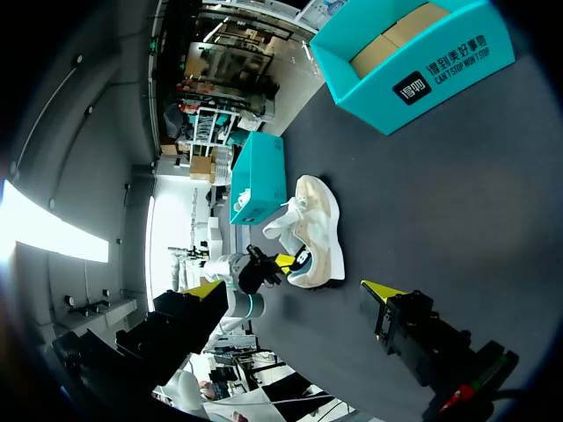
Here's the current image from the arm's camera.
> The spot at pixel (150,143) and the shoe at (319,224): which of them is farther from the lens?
spot at pixel (150,143)
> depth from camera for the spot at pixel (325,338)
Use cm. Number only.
42.5
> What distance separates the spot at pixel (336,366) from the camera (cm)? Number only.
36.8
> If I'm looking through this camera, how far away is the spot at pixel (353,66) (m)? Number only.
0.362
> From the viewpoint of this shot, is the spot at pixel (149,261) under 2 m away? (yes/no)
No.
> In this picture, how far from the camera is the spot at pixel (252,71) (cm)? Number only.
364.1
